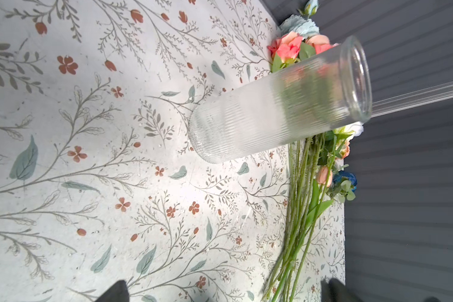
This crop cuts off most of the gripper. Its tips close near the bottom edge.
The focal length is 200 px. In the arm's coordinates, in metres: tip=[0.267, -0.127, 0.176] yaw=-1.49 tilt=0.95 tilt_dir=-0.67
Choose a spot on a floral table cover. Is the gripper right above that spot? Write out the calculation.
Floral table cover: at (82, 198)
Spot straight below the gripper: (114, 248)
Offset right in the image ≈ -0.032 m
Offset up in the image ≈ 0.046 m
Image right, in the arm's axes = (cos(yaw), sin(yaw)) = (cos(-1.49), sin(-1.49)) = (0.081, -0.997)
Image up, in the arm's axes = (-sin(yaw), cos(yaw)) = (0.997, 0.081)
Move = offset right · image right + offset up · image up = -0.032 · (0.081, -0.997) + 0.046 · (0.997, 0.081) = (0.043, 0.036) m
Target = tip + move = (0.267, -0.127) + (0.043, 0.036) = (0.310, -0.091) m
Length of the move = √(0.043² + 0.036²) = 0.056 m
Lined up (within 0.02 m)? 0.056 ≥ 0.02, so no
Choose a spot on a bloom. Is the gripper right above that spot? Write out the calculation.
Bloom: at (78, 156)
Spot straight below the gripper: (114, 248)
Offset right in the image ≈ -0.039 m
Offset up in the image ≈ 0.083 m
Image right, in the arm's axes = (cos(yaw), sin(yaw)) = (cos(-1.49), sin(-1.49)) = (0.081, -0.997)
Image up, in the arm's axes = (-sin(yaw), cos(yaw)) = (0.997, 0.081)
Move = offset right · image right + offset up · image up = -0.039 · (0.081, -0.997) + 0.083 · (0.997, 0.081) = (0.080, 0.046) m
Target = tip + move = (0.267, -0.127) + (0.080, 0.046) = (0.347, -0.081) m
Length of the move = √(0.080² + 0.046²) = 0.092 m
Lined up (within 0.02 m)? 0.092 ≥ 0.02, so no
